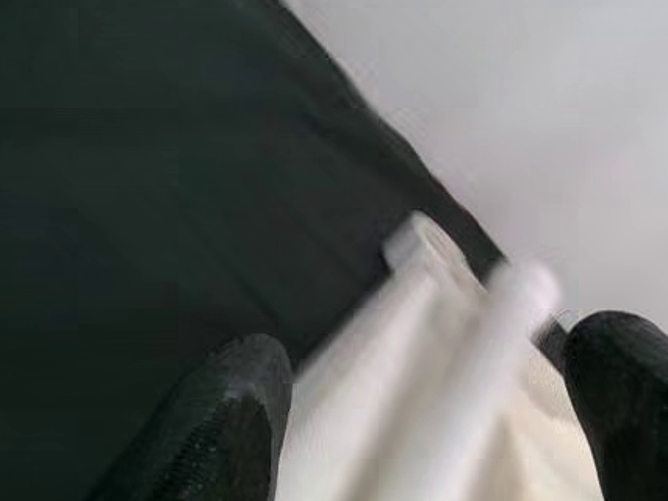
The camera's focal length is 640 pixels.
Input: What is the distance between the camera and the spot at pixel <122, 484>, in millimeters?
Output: It's about 65 mm away.
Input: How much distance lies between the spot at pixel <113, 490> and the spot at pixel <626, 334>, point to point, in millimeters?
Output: Close to 68 mm.
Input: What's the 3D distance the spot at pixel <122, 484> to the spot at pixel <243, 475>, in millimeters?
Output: Best guess: 15 mm.
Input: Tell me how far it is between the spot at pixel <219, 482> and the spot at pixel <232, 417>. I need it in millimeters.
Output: It comes to 8 mm.
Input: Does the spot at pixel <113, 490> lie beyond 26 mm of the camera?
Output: Yes.
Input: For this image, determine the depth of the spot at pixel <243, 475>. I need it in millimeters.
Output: Close to 75 mm.
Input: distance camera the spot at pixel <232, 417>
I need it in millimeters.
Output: Somewhere near 74 mm.
